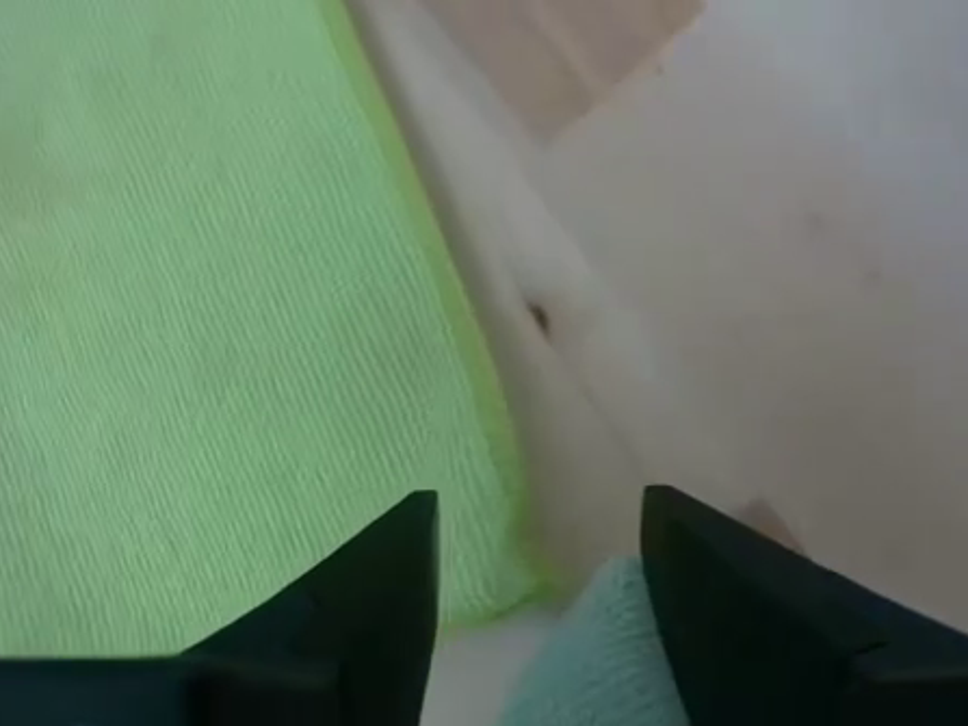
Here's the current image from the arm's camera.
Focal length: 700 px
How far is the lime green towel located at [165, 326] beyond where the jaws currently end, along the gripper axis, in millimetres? That'd be 60 mm.
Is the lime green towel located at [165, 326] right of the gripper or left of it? Should be left.
